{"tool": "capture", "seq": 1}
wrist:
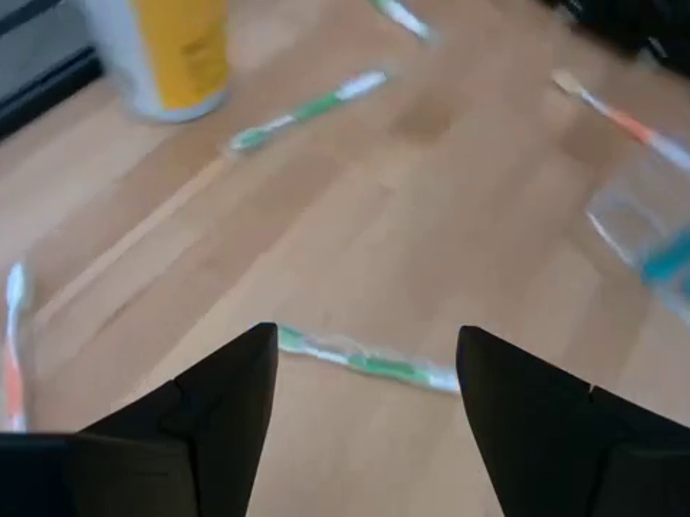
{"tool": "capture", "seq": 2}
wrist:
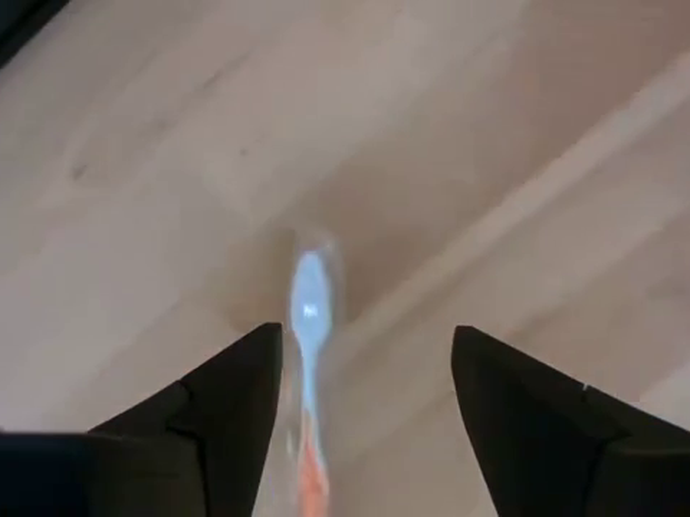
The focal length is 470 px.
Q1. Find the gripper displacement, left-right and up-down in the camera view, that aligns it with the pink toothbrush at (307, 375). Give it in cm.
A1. left 2, down 4

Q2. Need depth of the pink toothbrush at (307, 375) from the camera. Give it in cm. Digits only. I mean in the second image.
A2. 17

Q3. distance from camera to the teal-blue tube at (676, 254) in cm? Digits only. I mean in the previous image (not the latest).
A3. 39

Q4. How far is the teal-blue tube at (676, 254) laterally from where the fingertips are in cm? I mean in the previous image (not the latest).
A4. right 29

